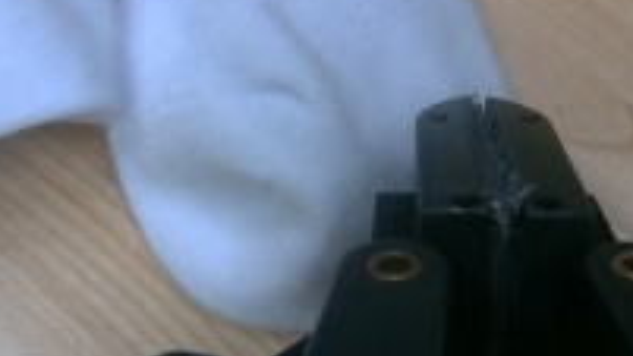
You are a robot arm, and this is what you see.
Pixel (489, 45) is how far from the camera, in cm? around 11.5 cm
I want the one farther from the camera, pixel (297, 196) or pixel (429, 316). pixel (297, 196)
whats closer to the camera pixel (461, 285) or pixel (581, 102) pixel (461, 285)
